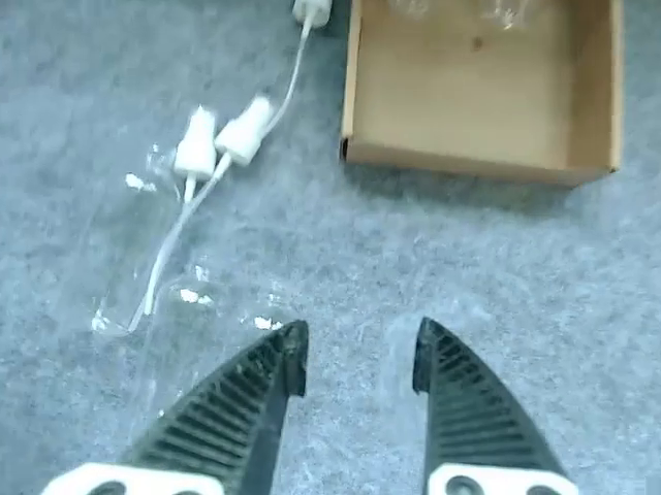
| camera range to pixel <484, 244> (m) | 0.289 |
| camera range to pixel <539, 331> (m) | 0.283 |
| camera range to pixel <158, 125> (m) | 0.289 |
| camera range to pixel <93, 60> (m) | 0.294 |
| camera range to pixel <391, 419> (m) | 0.272 |
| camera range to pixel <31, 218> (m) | 0.277 |
